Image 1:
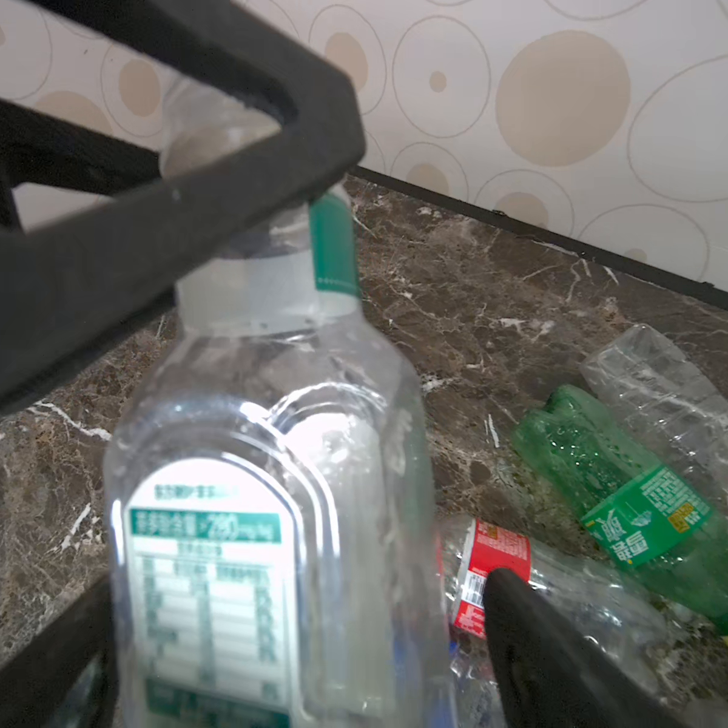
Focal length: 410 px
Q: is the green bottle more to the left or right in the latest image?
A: right
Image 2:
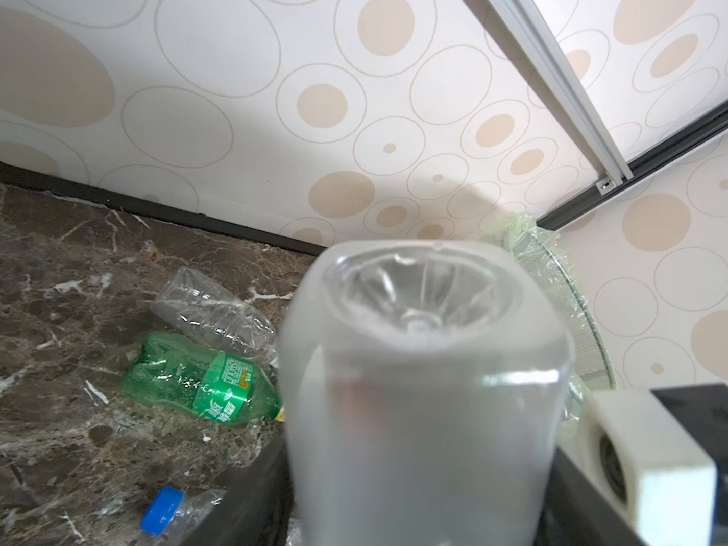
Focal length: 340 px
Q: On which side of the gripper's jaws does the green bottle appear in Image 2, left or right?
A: left
